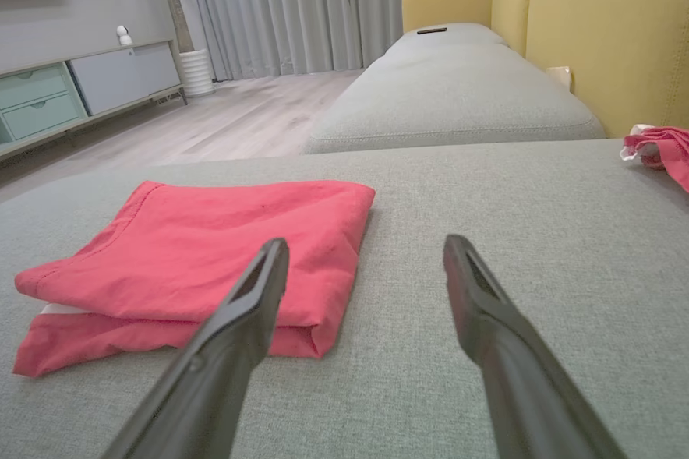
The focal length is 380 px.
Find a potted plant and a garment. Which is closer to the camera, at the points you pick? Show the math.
Potted plant: pixel (195, 71), depth ≈ 326.2 cm
Garment: pixel (132, 293), depth ≈ 23.1 cm
Depths: 23.1 < 326.2
Answer: garment
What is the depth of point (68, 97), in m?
2.083
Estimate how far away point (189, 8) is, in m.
3.579
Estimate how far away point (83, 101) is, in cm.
217.8
